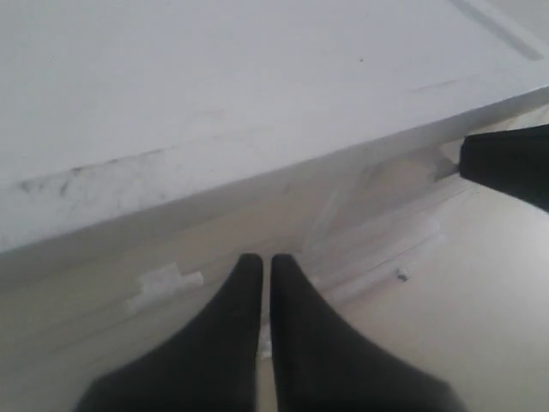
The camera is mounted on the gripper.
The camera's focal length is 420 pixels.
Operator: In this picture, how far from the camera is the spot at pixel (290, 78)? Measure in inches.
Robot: 6.9in
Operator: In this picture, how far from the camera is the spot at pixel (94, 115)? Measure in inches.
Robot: 5.3in
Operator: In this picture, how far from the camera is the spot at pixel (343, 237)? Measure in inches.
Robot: 10.2in
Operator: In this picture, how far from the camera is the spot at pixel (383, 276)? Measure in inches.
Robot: 15.7in
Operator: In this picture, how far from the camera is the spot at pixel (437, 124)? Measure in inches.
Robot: 6.9in
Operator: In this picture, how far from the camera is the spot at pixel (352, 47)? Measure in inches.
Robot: 8.0in
